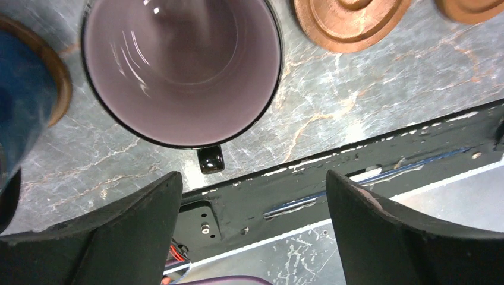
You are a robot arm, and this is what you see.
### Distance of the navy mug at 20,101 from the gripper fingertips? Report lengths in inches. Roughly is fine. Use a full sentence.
Measured from the fingertips, the navy mug at 20,101 is 5 in away.

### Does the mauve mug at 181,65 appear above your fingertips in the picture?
Yes.

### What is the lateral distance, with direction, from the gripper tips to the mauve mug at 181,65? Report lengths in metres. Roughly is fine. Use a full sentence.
The left/right gap between the gripper fingers and the mauve mug at 181,65 measures 0.05 m left.

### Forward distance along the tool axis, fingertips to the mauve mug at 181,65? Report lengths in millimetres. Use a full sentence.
Depth-wise, along the approach, the mauve mug at 181,65 lies in front of the fingers by 90 mm.

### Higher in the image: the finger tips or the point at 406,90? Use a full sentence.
In the image, the point at 406,90 appears higher than the finger tips.

